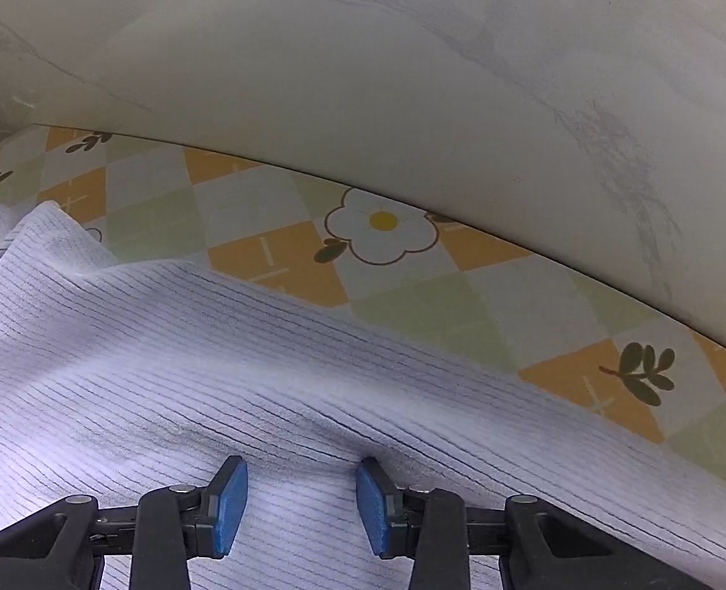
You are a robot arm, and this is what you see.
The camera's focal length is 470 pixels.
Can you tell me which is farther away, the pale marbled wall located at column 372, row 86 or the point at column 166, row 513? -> pale marbled wall located at column 372, row 86
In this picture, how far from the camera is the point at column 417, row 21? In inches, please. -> 6.7
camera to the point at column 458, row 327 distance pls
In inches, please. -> 8.7
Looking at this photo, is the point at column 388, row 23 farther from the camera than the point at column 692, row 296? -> Nope.
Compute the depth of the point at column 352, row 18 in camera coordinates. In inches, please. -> 7.0
